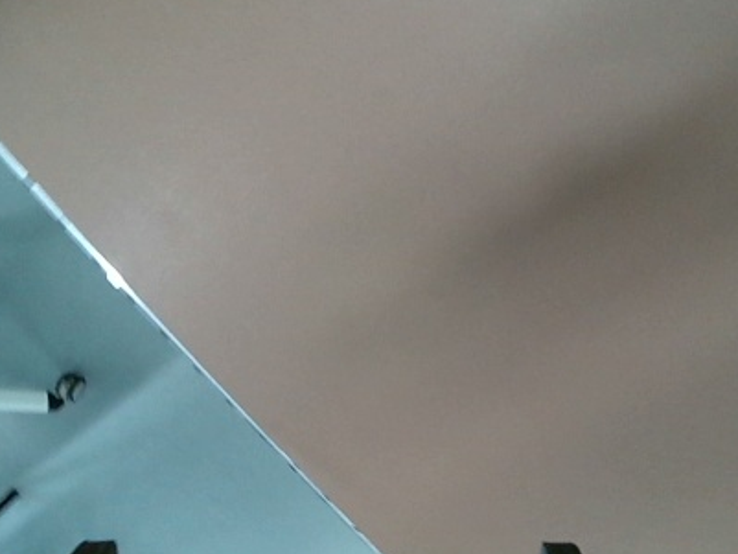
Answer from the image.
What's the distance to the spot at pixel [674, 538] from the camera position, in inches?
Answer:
20.6
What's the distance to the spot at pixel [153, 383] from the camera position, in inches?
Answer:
64.2
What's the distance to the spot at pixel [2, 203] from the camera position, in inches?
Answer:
60.5
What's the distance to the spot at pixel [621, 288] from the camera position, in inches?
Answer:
17.7
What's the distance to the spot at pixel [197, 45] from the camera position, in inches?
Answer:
18.1
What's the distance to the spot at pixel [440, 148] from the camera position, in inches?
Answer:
17.5
